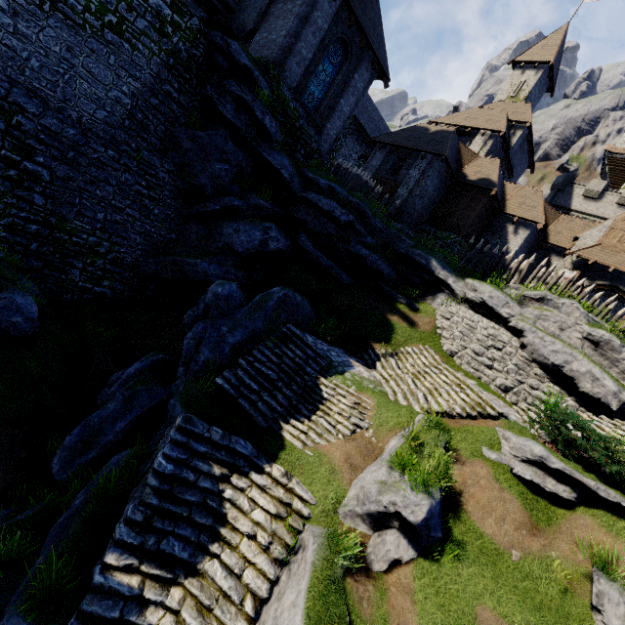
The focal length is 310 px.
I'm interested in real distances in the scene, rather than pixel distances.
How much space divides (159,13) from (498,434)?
749 inches

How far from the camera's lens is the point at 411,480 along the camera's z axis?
23.3 feet

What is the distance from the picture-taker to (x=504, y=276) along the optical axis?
1783 centimetres

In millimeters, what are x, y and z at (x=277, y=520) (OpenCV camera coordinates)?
(-820, 4910, 7395)

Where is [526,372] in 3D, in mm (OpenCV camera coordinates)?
(9705, 2719, 14148)

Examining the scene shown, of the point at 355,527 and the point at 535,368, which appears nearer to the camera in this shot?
the point at 355,527

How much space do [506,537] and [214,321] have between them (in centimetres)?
1071

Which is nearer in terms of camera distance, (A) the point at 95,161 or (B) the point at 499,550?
(B) the point at 499,550

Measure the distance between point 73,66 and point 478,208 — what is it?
23121 mm

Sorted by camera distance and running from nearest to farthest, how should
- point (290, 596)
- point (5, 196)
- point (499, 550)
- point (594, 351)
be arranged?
1. point (290, 596)
2. point (499, 550)
3. point (5, 196)
4. point (594, 351)

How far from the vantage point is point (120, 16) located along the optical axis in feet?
36.8

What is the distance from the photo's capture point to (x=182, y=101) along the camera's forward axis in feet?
44.2

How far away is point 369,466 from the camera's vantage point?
852cm

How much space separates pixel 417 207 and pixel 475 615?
2205 cm

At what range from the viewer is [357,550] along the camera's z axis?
6535 mm

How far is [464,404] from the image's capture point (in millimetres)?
10758

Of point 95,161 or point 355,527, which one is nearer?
point 355,527

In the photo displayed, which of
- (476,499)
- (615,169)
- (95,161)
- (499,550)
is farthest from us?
(615,169)

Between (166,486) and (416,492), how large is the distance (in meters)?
5.50

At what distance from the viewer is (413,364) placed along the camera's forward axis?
561 inches

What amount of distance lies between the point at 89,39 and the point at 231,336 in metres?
11.6

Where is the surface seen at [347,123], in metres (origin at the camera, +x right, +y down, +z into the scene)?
(2.12, -11.57, 19.14)

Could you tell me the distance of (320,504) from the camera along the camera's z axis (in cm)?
773
